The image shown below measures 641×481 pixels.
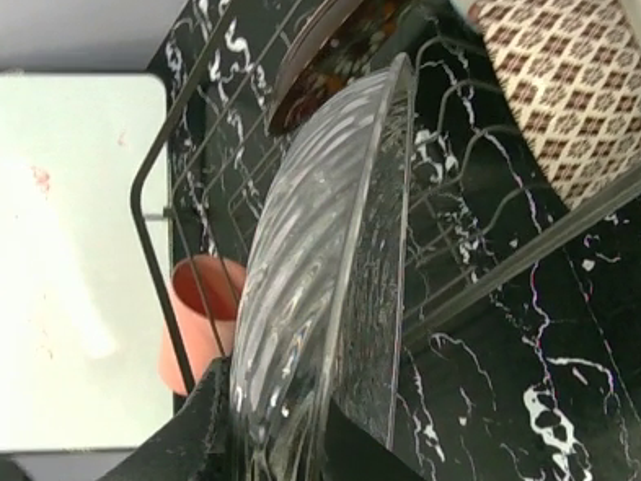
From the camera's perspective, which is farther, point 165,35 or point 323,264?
point 165,35

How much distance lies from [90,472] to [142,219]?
345mm

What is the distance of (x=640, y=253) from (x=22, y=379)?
604mm

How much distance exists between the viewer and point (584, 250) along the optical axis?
14.87 inches

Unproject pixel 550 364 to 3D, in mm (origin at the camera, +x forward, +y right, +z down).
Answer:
(391, 138, 75)

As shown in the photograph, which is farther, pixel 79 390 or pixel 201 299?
pixel 79 390

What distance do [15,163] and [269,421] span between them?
25.56 inches

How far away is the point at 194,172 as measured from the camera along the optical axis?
0.698 meters

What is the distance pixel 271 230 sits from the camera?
133 millimetres

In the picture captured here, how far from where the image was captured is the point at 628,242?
359 mm

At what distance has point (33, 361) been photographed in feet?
2.192

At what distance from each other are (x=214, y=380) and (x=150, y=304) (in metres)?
0.592

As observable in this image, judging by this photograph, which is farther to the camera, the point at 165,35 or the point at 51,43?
the point at 165,35

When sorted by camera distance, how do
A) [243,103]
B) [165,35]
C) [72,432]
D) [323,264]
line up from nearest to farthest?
[323,264], [243,103], [72,432], [165,35]

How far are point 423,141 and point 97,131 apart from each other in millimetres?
383

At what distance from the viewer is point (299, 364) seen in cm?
11.4

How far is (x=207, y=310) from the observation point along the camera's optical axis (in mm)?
552

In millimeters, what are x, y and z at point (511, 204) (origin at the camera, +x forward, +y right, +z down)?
(413, 119, -22)

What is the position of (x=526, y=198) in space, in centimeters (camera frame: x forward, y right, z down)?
(40.5, 12.6, -2.5)

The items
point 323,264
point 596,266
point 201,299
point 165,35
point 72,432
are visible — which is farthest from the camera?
point 165,35

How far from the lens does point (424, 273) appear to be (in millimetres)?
463

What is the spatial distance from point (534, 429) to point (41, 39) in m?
0.619

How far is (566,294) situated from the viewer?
0.384 meters
